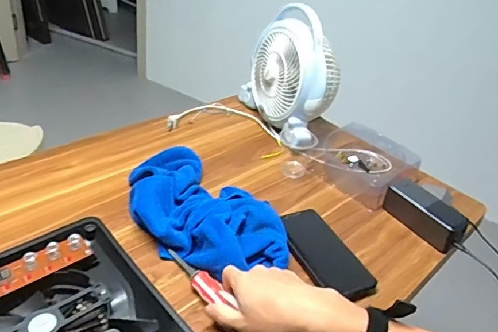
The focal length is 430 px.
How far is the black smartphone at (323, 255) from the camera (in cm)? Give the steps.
Edges: (285, 215), (361, 299)
Real size parallel to the image plane ~ 16.7 cm
Size in pixels = sqrt((361 - 285)**2 + (299 - 215)**2) = 113 px
Distance = focal length * real size / size in pixels = 430 * 16.7 / 113 = 63.5 cm
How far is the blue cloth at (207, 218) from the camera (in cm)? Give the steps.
Edges: (136, 166), (283, 269)
Real size parallel to the image plane ~ 27.0 cm
Size in pixels = sqrt((283 - 136)**2 + (269 - 166)**2) = 179 px
Distance = focal length * real size / size in pixels = 430 * 27.0 / 179 = 64.9 cm
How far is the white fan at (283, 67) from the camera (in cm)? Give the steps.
Edges: (314, 11), (269, 124)
Real size parallel to the image plane ~ 25.8 cm
Size in pixels = sqrt((314 - 269)**2 + (124 - 11)**2) = 122 px
Distance = focal length * real size / size in pixels = 430 * 25.8 / 122 = 90.9 cm
